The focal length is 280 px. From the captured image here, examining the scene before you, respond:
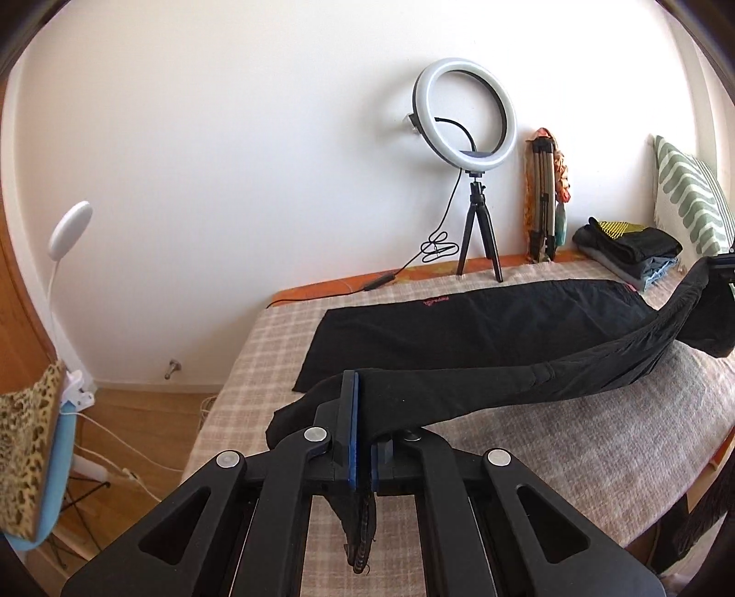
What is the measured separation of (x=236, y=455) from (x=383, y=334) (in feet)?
1.242

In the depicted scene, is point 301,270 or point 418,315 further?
point 301,270

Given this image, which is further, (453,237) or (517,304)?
(453,237)

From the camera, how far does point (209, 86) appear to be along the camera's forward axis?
42.7 centimetres

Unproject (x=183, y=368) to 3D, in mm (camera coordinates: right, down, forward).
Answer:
(-635, 231, 847)

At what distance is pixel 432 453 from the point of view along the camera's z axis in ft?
0.225

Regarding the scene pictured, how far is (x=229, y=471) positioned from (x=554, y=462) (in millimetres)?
292

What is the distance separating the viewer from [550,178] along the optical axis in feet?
1.590

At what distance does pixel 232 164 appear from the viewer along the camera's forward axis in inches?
21.01

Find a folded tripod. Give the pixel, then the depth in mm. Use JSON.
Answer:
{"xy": [545, 198], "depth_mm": 518}

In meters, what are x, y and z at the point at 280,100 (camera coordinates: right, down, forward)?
(-0.173, -0.432, 0.467)

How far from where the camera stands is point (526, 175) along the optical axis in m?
0.538

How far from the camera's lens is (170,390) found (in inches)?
35.46

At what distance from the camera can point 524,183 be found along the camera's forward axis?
55.2 cm

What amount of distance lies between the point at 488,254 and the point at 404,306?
291 millimetres

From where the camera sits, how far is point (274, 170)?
1.799 feet

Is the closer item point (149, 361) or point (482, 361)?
point (482, 361)

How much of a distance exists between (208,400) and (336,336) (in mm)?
704

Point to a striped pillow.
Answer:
(689, 198)

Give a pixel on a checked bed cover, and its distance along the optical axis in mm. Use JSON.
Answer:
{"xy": [574, 436], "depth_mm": 217}
